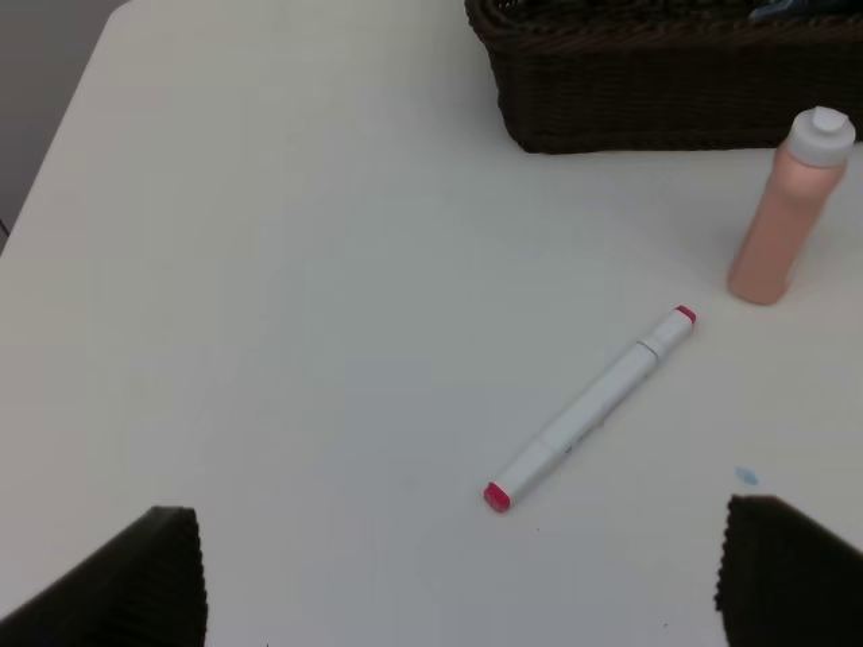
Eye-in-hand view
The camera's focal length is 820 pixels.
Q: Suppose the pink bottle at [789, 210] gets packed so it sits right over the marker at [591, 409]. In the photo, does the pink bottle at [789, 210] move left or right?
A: Left.
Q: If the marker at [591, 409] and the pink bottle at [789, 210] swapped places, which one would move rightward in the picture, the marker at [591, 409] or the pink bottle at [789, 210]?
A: The marker.
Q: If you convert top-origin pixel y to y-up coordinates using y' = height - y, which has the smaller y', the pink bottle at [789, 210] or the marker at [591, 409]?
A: The marker.
